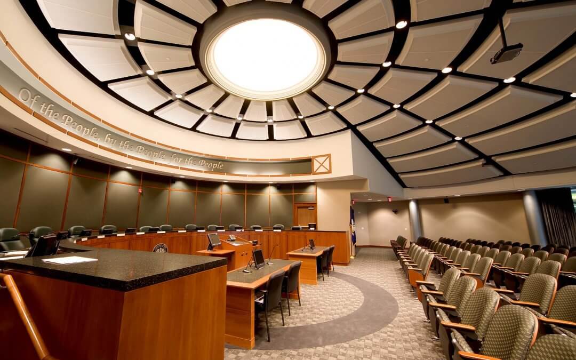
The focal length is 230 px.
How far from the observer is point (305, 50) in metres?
6.03

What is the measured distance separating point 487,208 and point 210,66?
46.3 ft

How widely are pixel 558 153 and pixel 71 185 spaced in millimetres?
15108

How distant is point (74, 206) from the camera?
6.55 m

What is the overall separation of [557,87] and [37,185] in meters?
12.6

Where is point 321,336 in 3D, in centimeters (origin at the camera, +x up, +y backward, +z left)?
(-220, -318, -47)

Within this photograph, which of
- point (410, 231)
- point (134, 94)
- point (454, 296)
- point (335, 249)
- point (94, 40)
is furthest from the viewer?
point (410, 231)

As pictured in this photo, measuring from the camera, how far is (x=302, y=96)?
6961 millimetres

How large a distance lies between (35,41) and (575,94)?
11.9m

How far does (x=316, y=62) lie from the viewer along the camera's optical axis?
5.83 meters

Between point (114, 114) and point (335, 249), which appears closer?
point (114, 114)

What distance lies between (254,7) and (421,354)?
5954 mm

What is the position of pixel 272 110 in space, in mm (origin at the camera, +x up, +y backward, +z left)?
(2450, -7922, 533)

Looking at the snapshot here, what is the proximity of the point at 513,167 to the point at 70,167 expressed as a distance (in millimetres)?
15198

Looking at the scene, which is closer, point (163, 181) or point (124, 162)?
point (124, 162)

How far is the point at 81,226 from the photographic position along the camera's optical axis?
605cm

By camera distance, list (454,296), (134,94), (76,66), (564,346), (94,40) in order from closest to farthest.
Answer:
(564,346) → (454,296) → (94,40) → (76,66) → (134,94)

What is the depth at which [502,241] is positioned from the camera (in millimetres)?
8555

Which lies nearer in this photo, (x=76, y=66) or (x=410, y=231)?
(x=76, y=66)

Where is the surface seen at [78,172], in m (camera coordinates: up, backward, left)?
(0.22, -6.74, 6.25)

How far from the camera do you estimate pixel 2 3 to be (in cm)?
372

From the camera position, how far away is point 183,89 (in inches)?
259

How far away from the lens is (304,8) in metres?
4.18
